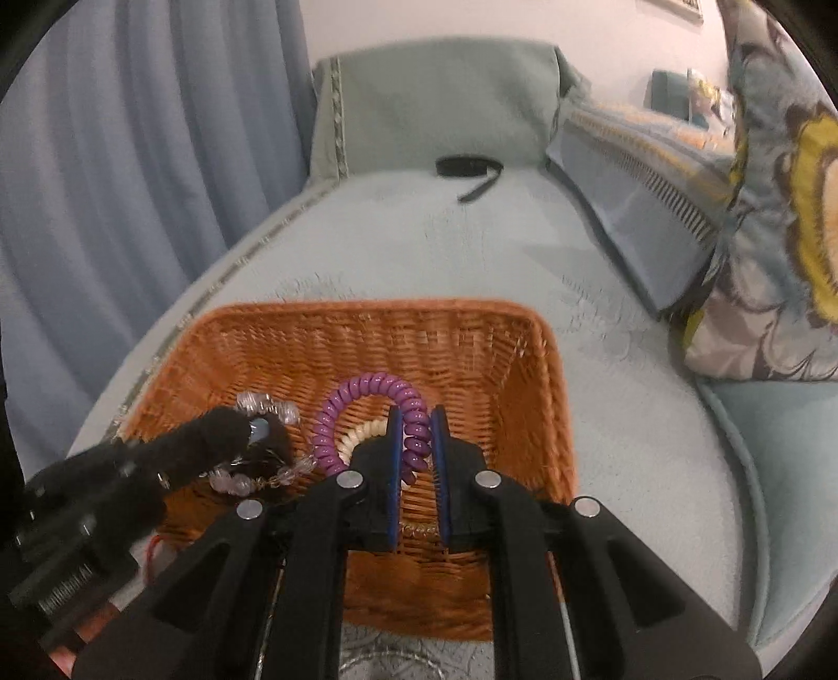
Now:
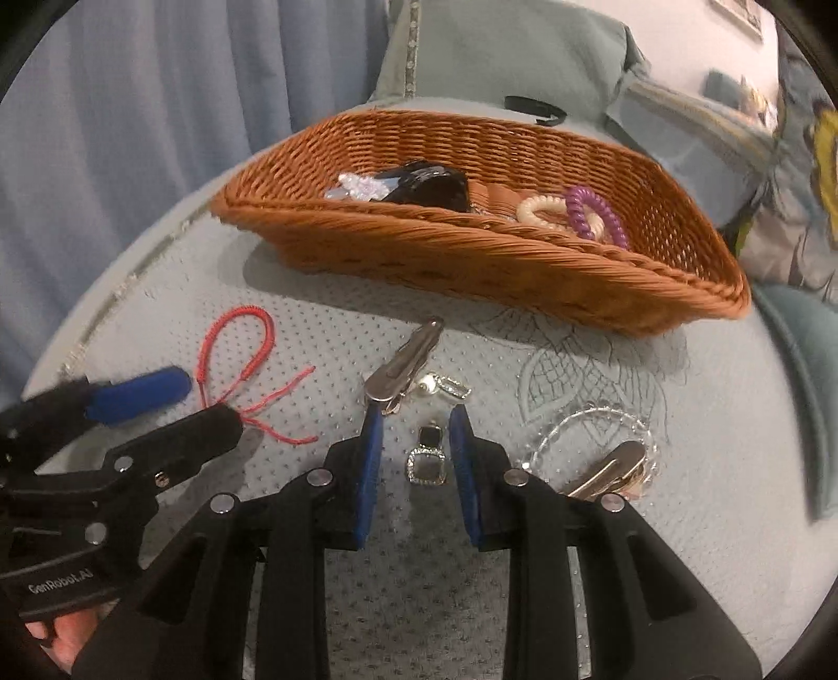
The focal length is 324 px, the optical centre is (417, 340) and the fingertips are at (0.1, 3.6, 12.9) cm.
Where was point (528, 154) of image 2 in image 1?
[378, 341]
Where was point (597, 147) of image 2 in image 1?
[459, 314]
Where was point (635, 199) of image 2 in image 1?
[509, 371]
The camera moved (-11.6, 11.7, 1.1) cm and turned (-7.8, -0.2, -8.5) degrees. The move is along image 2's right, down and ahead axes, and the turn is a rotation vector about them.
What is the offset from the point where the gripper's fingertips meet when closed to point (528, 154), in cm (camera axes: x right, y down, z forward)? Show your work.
Match in image 1: (378, 341)
Lens distortion: too large to triangulate
Depth ≈ 22.1 cm
Right of the camera ≈ 9.1 cm
Down from the camera ≈ -15.2 cm
From the fingertips = (right, down, depth) - fingertips = (9.1, -15.2, 22.1) - (0.1, 3.6, 12.9) = (9.0, -18.8, 9.2) cm
Is that point where the fingertips would close? no
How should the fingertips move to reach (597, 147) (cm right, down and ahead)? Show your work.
Match in image 1: (459, 314)
Lens distortion: too large to triangulate
Depth ≈ 20.1 cm
Right of the camera ≈ 14.9 cm
Down from the camera ≈ -16.0 cm
From the fingertips = (right, down, depth) - fingertips = (14.9, -16.0, 20.1) - (0.1, 3.6, 12.9) = (14.8, -19.6, 7.2) cm
Is that point where the fingertips would close? no
